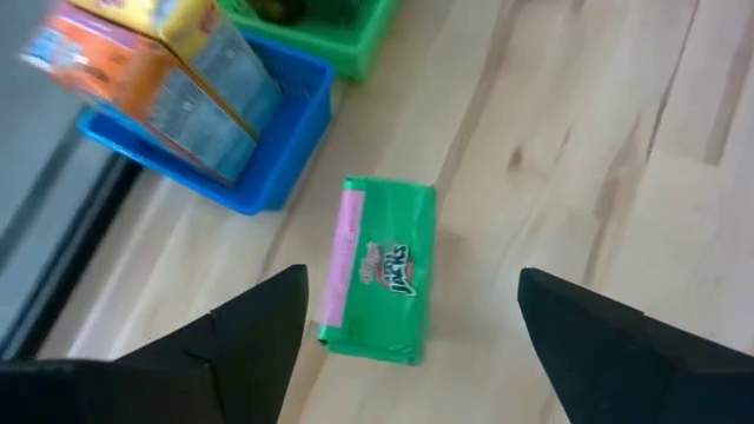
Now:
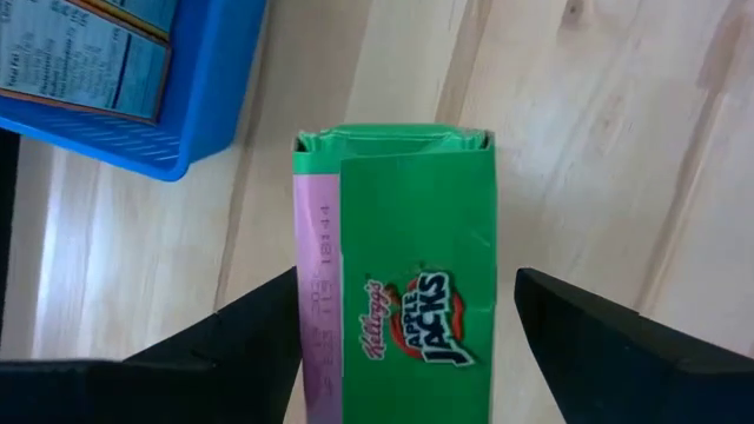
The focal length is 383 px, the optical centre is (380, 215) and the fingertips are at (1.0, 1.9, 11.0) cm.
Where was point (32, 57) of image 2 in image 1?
[197, 132]
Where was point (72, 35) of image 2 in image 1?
[217, 126]
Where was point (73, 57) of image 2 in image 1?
[214, 137]
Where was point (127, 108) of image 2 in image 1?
[225, 173]
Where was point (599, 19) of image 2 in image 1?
[531, 167]
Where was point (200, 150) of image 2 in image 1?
[269, 201]
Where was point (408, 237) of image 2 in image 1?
[388, 223]
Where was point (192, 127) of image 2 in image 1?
[270, 183]
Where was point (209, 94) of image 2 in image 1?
[284, 169]
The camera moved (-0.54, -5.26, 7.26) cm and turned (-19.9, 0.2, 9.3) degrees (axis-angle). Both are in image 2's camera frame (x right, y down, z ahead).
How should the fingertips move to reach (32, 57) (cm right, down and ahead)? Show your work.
In image 1: (197, 132)
Lens distortion: small
With the camera's turn undone = (197, 132) rotated by (19.9, -0.2, -9.3) degrees = (146, 13)
Disparity in x = 146 − 32 = 114 px
Pixels from centre = 146 − 380 = -234 px
Depth = (focal length × move right − pixels from centre × move ahead) ÷ disparity = (383 × (-0.54) − (-234) × 7.26) ÷ 114 = (-206.82 − (-1698.84)) ÷ 114 = 1492.02 ÷ 114 = 13.1 cm
Right of the camera ≈ -12.1 cm
Down from the camera ≈ -5.5 cm
Offset = (right, down, depth) − fingertips = (-12.1, -5.5, 13.1) − (1.0, 1.9, 11.0) = (-13.1, -7.4, 2.1) cm
Between the fingers? no
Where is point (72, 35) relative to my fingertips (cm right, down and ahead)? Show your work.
In image 1: (217, 126)
Lens distortion: small
With the camera's turn undone = (217, 126) rotated by (19.9, -0.2, -9.3) degrees = (166, 1)
Disparity in x = 166 − 72 = 94 px
Pixels from centre = 166 − 380 = -214 px
Depth = (focal length × move right − pixels from centre × move ahead) ÷ disparity = (383 × (-0.54) − (-214) × 7.26) ÷ 94 = (-206.82 − (-1553.64)) ÷ 94 = 1346.82 ÷ 94 = 14.3 cm
Right of the camera ≈ -11.7 cm
Down from the camera ≈ -6.8 cm
Offset = (right, down, depth) − fingertips = (-11.7, -6.8, 14.3) − (1.0, 1.9, 11.0) = (-12.7, -8.7, 3.3) cm
Between the fingers? no
